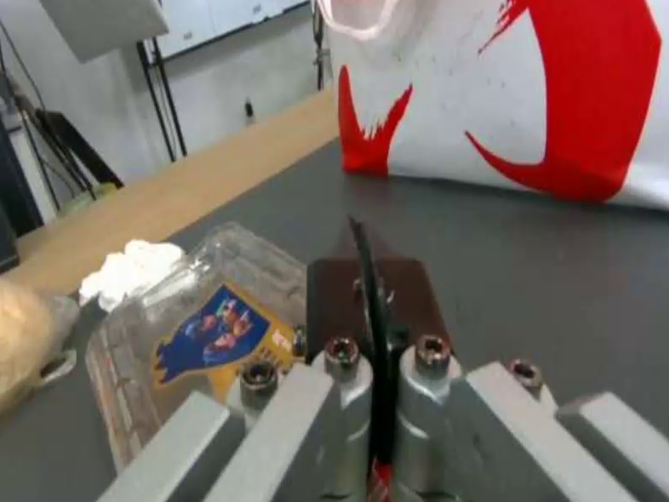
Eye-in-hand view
| measured depth of the spot at pixel (134, 61) | 284.1cm |
| distance from camera to the spot at pixel (151, 258) | 32.0cm |
| depth to the spot at pixel (39, 436) | 23.0cm |
| deeper of the spot at pixel (111, 116) and the spot at pixel (597, 373) | the spot at pixel (111, 116) |
| camera depth of the spot at pixel (592, 198) | 26.8cm |
| sensor-to-spot at pixel (79, 264) distance | 41.7cm |
| est. distance the spot at pixel (151, 258) to the spot at pixel (134, 61) | 298.9cm |
